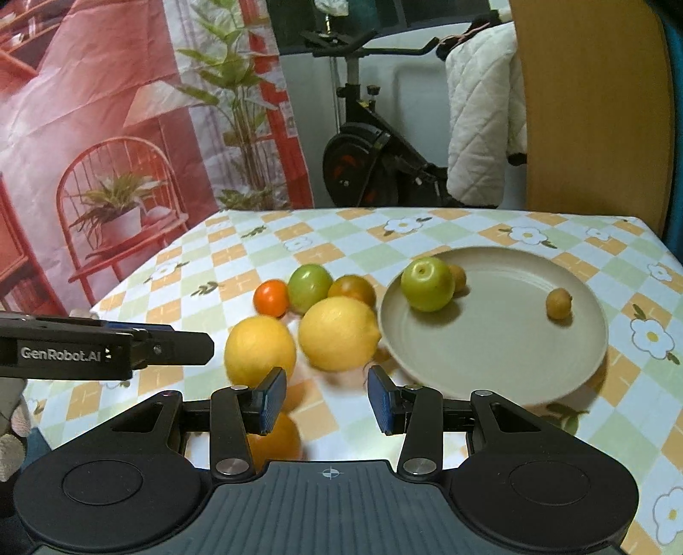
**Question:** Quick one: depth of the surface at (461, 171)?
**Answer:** Its depth is about 72.4 cm.

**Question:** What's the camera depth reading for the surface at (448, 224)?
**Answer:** Approximately 41.8 cm.

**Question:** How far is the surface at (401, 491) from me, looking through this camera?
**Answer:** I'd say 5.0 cm.

